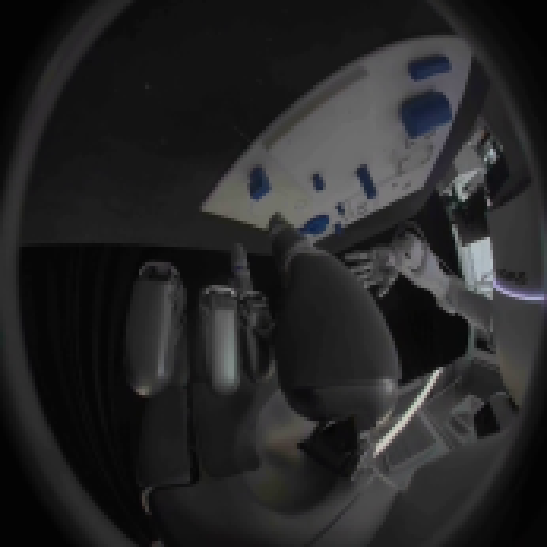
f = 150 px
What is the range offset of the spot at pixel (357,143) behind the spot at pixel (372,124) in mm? 23mm
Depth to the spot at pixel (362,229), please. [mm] 529mm
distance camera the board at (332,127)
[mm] 114mm
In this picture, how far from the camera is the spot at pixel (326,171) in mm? 173mm
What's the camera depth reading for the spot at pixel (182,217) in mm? 202mm
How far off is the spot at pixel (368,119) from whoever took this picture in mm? 106mm
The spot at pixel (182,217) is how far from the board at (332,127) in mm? 214mm
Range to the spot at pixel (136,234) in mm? 183mm
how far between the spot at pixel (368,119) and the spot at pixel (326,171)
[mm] 76mm
